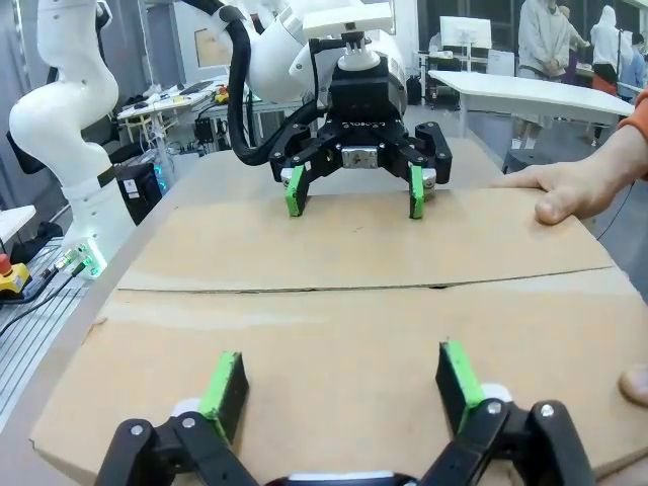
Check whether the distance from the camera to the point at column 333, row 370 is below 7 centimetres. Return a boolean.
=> false
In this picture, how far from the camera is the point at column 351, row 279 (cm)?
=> around 22.4 centimetres
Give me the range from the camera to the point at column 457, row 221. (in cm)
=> around 26.7 centimetres
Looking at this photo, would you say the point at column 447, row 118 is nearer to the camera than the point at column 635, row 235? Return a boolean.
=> false
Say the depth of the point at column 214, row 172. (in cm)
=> around 67.6 centimetres
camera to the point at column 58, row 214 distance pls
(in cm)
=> around 283.7 centimetres
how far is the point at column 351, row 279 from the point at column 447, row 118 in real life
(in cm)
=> around 408.5 centimetres
